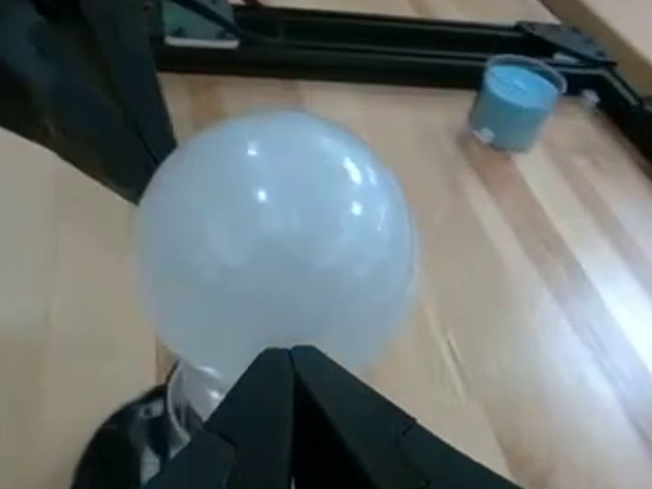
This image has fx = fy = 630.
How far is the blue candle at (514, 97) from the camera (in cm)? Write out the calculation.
Physical size ≈ 5.7 cm
Edges: (490, 144), (530, 68)
Apparent size = √((530 − 490)² + (144 − 68)²) = 86 px
Distance = focal length × physical size ÷ apparent size = 630 × 5.7 ÷ 86 = 41.8 cm
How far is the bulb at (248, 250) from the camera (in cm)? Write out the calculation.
Physical size ≈ 5.8 cm
Edges: (139, 271), (409, 220)
Apparent size = √((409 − 139)² + (271 − 220)²) = 275 px
Distance = focal length × physical size ÷ apparent size = 630 × 5.8 ÷ 275 = 13.3 cm
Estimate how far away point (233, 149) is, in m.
0.130
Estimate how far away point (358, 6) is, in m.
0.540
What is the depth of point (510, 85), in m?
0.397
